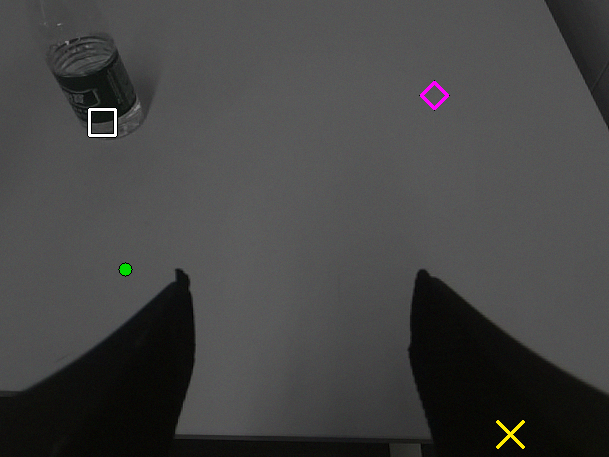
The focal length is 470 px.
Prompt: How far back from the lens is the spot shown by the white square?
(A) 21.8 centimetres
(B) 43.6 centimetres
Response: B

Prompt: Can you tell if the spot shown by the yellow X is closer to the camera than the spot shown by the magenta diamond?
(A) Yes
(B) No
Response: A

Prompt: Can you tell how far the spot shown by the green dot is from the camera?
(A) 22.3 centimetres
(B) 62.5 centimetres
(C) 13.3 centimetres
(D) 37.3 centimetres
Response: D

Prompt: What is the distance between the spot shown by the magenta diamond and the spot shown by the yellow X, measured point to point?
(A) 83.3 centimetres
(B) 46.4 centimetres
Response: B

